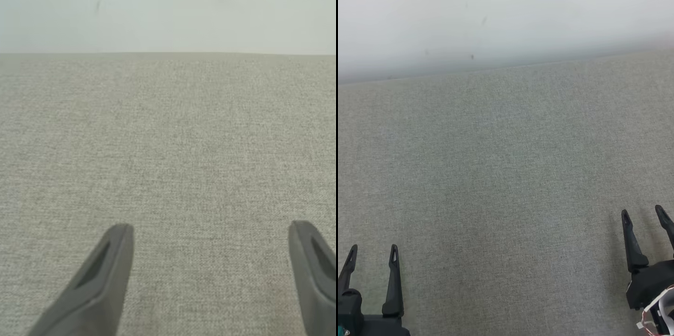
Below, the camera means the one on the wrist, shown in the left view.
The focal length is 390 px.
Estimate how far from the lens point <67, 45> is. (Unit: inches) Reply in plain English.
Point <67, 45> lies at roughly 22.1 inches from the camera.

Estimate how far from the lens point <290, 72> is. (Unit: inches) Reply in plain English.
Point <290, 72> lies at roughly 12.4 inches from the camera.

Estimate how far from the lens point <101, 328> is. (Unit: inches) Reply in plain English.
Point <101, 328> lies at roughly 3.3 inches from the camera.

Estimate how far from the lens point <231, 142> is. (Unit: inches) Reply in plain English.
Point <231, 142> lies at roughly 8.9 inches from the camera.

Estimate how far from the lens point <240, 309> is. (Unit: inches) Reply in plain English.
Point <240, 309> lies at roughly 5.5 inches from the camera.

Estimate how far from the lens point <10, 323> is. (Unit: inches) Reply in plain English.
Point <10, 323> lies at roughly 5.6 inches from the camera.

